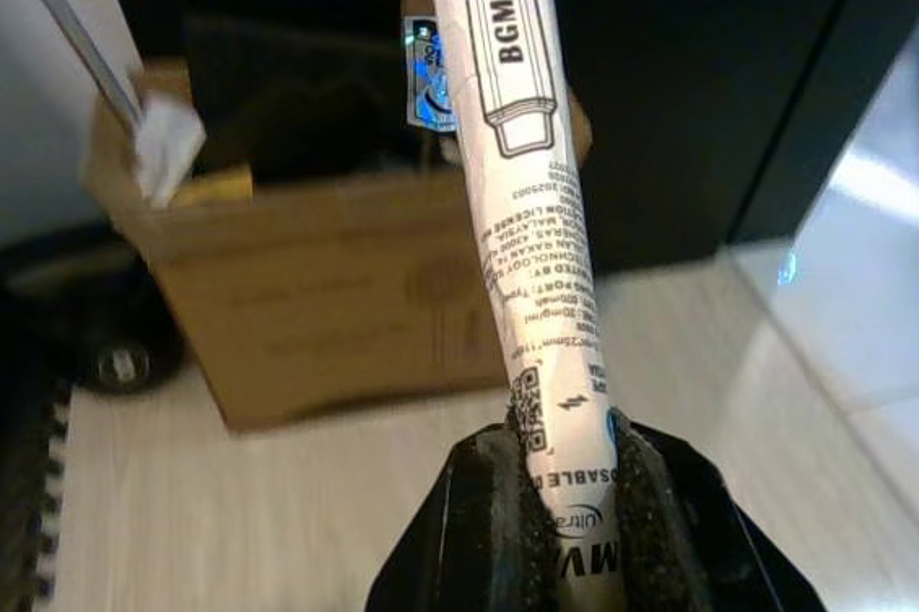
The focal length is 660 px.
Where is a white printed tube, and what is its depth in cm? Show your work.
Position in the image: (508, 80)
Edges: (497, 323), (595, 308)
Apparent size = sqrt((595 - 497)**2 + (323 - 308)**2) = 99 px
Actual size ~ 1.5 cm
Depth = focal length * actual size / apparent size = 660 * 1.5 / 99 = 10.0 cm
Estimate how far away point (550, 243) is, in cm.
9.9
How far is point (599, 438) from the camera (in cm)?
8.5
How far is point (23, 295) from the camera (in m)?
0.807
